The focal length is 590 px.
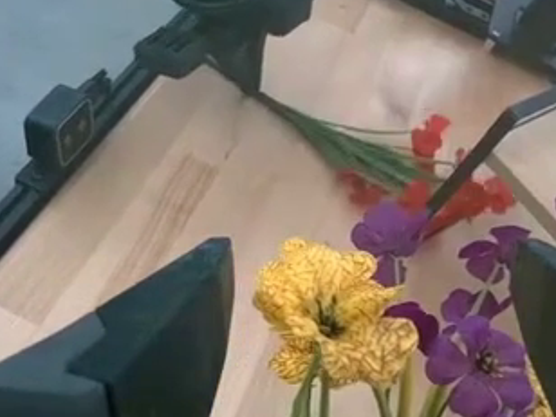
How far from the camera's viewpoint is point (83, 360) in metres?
0.067

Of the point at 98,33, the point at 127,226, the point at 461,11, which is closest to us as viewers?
the point at 127,226

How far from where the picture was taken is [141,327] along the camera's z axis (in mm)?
75

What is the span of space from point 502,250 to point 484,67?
491 millimetres

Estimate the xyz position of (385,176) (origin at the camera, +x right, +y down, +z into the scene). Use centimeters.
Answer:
(10.0, -3.1, 53.9)

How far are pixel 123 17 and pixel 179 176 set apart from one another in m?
1.391

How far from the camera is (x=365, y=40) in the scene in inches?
25.36

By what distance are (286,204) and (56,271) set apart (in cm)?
18.4

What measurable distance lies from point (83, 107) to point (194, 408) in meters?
0.381

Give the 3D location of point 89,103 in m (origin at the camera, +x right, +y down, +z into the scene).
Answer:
(-0.140, -0.078, 0.441)

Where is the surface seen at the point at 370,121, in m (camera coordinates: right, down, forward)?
(0.093, -0.087, 0.577)

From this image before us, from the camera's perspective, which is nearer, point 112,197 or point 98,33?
point 112,197

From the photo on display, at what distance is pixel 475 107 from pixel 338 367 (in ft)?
1.848

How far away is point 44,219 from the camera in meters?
0.437

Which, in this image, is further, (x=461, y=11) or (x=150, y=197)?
(x=461, y=11)

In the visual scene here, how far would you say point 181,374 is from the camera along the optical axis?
8.4 centimetres

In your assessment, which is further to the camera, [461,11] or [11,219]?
[461,11]

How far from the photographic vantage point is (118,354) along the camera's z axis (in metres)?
0.069

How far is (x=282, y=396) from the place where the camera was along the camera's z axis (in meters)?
0.407

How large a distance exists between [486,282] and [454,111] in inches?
15.90

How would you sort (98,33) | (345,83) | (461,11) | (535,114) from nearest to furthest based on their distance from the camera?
(535,114) → (345,83) → (461,11) → (98,33)

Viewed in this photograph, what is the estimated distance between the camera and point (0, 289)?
40.1cm

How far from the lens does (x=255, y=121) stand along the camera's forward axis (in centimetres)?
53.9
